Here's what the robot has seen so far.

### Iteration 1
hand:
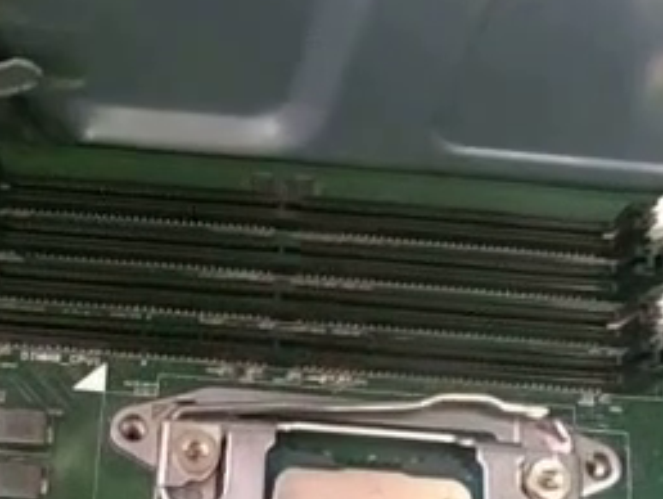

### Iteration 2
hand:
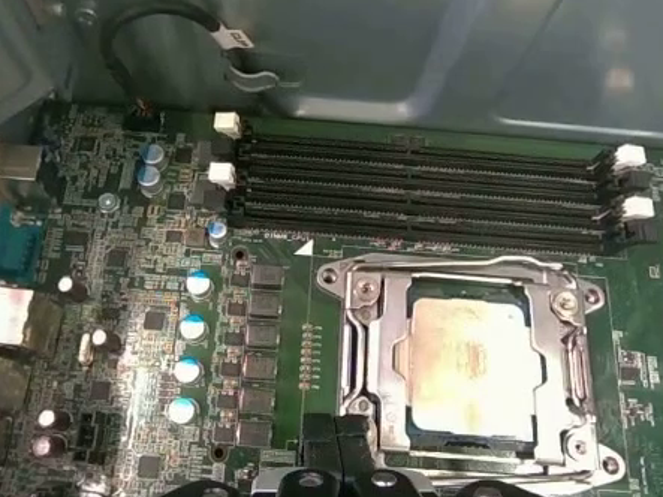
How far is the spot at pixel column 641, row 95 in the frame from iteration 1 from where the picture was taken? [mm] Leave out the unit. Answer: 212
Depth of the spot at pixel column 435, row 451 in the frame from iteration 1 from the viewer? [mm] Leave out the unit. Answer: 202
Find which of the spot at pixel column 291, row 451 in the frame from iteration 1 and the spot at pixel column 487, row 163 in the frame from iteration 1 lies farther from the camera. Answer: spot at pixel column 487, row 163 in the frame from iteration 1
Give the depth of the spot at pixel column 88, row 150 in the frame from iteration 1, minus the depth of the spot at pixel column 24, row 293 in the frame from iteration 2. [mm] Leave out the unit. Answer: 51
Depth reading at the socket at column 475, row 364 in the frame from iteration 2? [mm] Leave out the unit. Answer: 199
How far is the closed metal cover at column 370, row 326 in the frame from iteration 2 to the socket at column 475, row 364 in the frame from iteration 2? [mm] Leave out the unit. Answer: 36
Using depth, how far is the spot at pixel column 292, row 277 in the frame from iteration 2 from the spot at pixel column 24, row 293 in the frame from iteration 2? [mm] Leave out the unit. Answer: 86
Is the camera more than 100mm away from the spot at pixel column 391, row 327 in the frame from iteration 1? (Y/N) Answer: Y
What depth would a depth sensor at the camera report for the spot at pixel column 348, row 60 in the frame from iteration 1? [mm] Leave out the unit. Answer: 201
